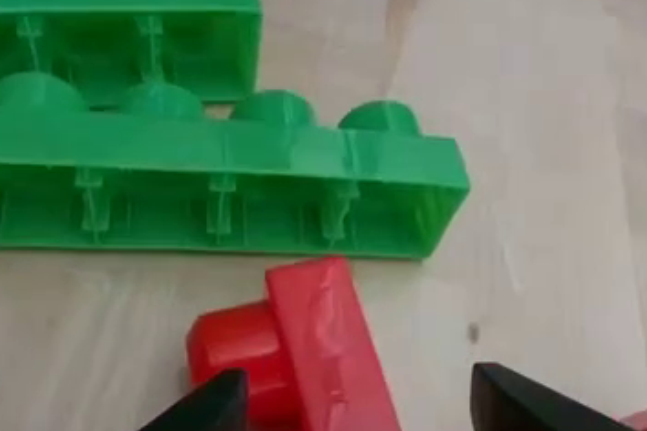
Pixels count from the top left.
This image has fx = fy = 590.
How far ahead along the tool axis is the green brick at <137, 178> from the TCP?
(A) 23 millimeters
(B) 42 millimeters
B
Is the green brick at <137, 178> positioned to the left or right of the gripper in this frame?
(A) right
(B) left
B
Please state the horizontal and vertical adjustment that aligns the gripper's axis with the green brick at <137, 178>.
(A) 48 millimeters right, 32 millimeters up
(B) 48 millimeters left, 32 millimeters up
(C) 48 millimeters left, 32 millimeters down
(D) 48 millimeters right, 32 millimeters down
B
